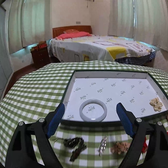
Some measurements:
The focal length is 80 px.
Give me the range from the camera to point (93, 27). Roughly is fine. Don't use digits.
two hundred twenty-nine centimetres

How far would I have to move to get from point (80, 140) to point (40, 92) in a straight line? Roughly is fine. Don't use digits.
twenty-two centimetres

Q: distance between the green checked tablecloth @ (32, 90) and point (74, 58)? Roughly is fine. Don't use digits.
sixty-eight centimetres

Does point (80, 140) lie beyond 20 centimetres of the camera?
no

